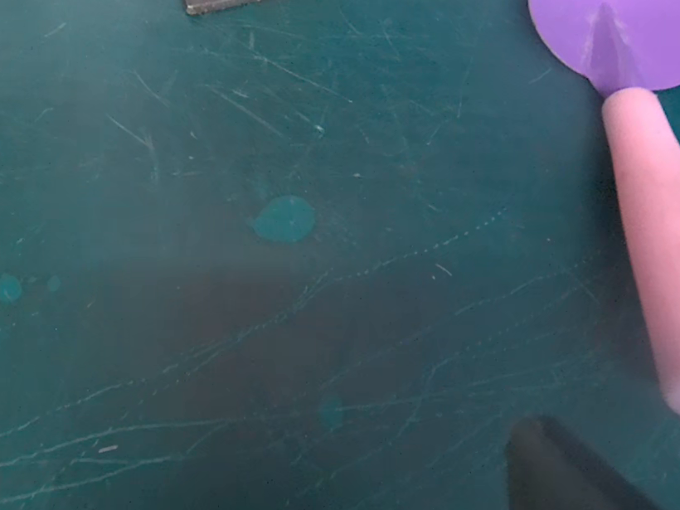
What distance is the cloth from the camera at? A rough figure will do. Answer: Not in the image.
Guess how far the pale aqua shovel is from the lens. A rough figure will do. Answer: No pale aqua shovel visible.
